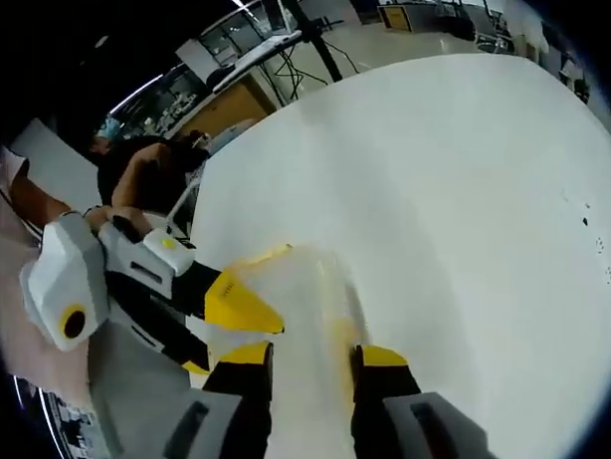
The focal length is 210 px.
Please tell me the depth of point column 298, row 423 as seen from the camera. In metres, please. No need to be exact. 0.13 metres
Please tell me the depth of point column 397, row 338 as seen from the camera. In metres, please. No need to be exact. 0.15 metres
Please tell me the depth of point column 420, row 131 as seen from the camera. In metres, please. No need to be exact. 0.24 metres
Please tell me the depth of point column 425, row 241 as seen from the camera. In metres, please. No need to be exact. 0.18 metres
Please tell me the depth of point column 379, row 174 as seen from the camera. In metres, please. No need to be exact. 0.23 metres
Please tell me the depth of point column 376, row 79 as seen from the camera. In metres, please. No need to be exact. 0.35 metres
